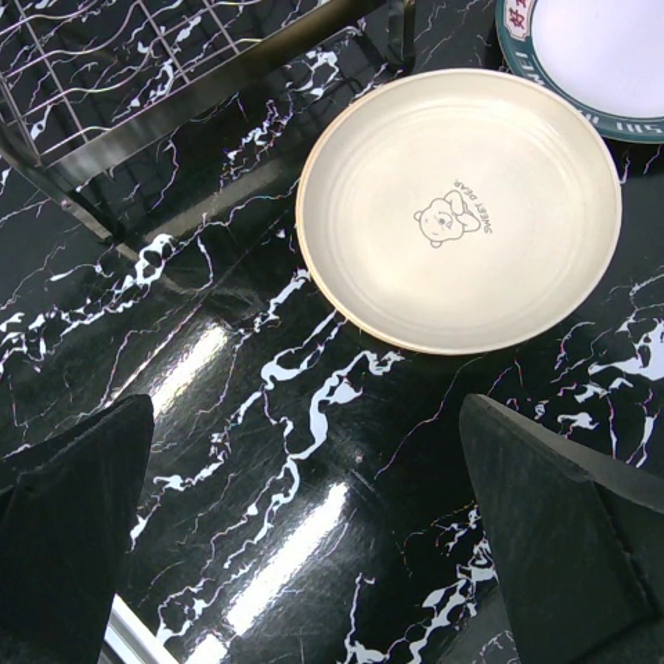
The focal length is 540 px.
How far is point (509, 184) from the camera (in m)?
0.36
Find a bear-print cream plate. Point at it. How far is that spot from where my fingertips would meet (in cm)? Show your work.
Where the fingertips would meet: at (304, 408), depth ≈ 14.9 cm
Bear-print cream plate: at (461, 204), depth ≈ 36.6 cm
Ahead = object depth - fingertip depth = 36.6 - 14.9 = 21.7 cm
Right of the fingertips ≈ 10.3 cm
Down from the fingertips ≈ -11.0 cm
Straight-line distance = √(ahead² + right² + down²) = √(21.7² + 10.3² + (-11.0)²) = 26.4 cm
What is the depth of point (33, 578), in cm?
8.5
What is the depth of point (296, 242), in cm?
39.1
